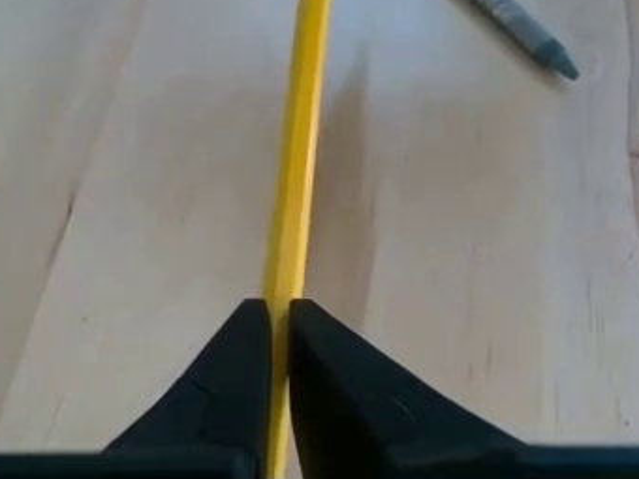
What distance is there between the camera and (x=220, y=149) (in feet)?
0.537

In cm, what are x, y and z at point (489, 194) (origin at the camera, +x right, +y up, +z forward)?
(4.7, 1.3, 18.1)

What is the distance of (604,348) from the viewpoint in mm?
172

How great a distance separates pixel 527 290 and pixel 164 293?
0.315 feet

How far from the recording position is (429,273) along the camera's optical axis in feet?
0.546

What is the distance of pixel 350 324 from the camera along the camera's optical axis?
15.5cm

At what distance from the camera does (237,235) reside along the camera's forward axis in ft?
0.511

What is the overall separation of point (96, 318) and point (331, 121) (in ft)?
0.280

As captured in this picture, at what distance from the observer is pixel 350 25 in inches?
7.53

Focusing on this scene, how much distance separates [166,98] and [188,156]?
19 millimetres

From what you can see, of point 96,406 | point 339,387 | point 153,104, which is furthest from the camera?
point 153,104

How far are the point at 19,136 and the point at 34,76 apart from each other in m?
0.019

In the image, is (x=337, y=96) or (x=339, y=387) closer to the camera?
(x=339, y=387)

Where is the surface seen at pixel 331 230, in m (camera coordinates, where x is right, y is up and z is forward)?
(0.003, 0.003, 0.163)

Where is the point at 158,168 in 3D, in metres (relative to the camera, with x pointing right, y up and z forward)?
(-0.043, 0.019, 0.157)

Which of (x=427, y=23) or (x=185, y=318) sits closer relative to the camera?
(x=185, y=318)

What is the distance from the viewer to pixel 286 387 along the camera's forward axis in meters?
0.098

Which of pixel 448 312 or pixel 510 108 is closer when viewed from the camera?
pixel 448 312

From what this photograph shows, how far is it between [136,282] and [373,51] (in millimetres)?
102

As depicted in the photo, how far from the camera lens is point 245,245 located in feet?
0.510

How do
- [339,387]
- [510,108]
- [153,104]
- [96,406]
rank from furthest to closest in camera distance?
[510,108], [153,104], [96,406], [339,387]

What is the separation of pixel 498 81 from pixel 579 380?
0.091 metres

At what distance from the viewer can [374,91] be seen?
184 mm
